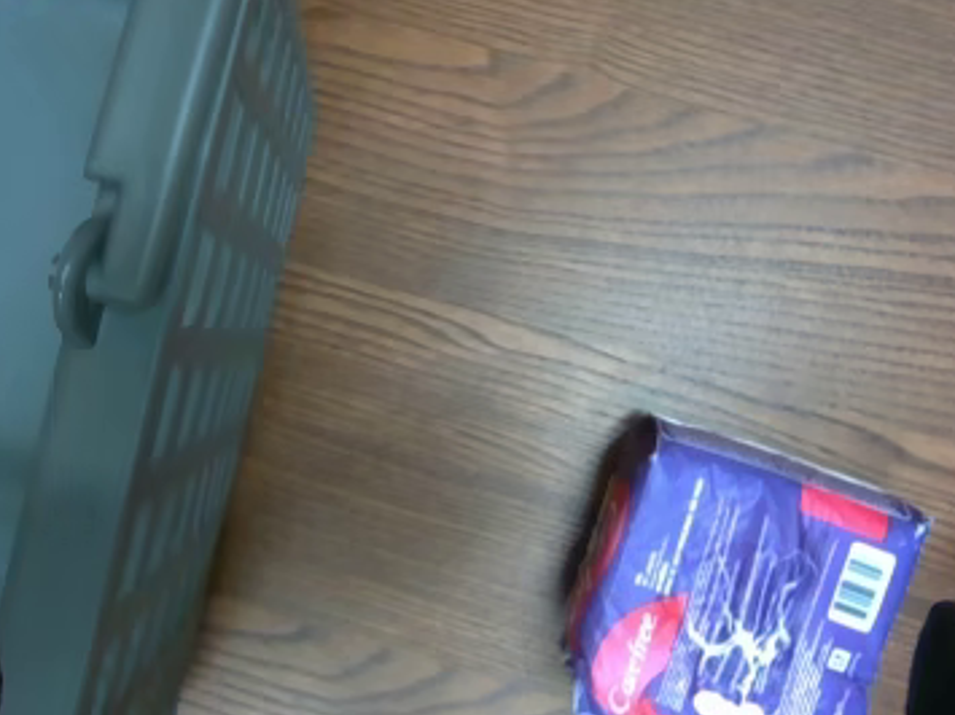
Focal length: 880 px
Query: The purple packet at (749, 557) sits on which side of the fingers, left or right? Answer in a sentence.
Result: To bring the tool in line with the purple packet at (749, 557), nudge it right.
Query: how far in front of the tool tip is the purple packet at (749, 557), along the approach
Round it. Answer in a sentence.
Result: The remaining forward travel before the fingers are even with the purple packet at (749, 557) is 0.20 m.
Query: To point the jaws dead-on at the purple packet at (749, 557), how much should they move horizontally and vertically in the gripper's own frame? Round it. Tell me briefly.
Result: It's 0.12 m to the right and 0.16 m down.
